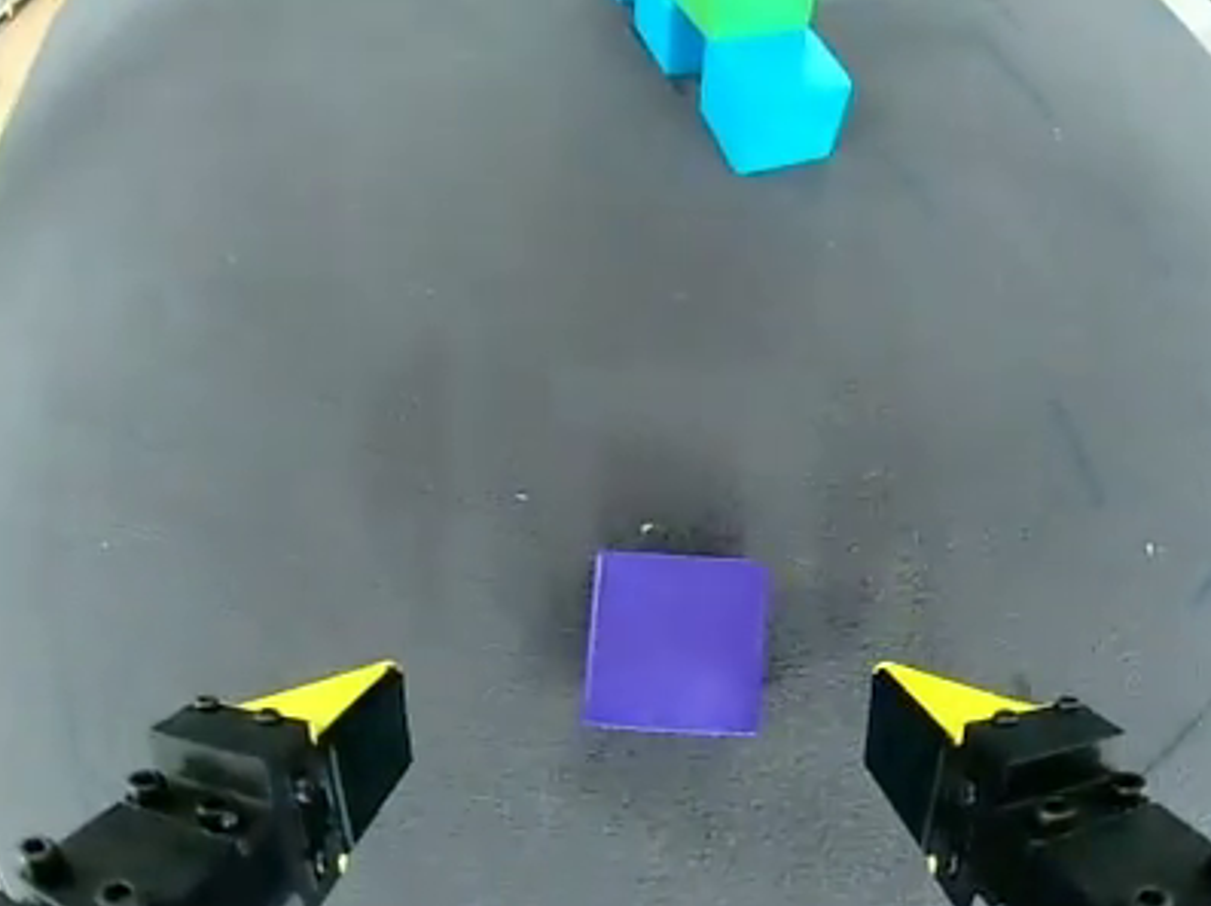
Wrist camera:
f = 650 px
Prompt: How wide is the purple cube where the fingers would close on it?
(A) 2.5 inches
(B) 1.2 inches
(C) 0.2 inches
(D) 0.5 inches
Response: B

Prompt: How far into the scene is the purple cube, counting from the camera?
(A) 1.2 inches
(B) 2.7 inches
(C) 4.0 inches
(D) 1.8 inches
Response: C

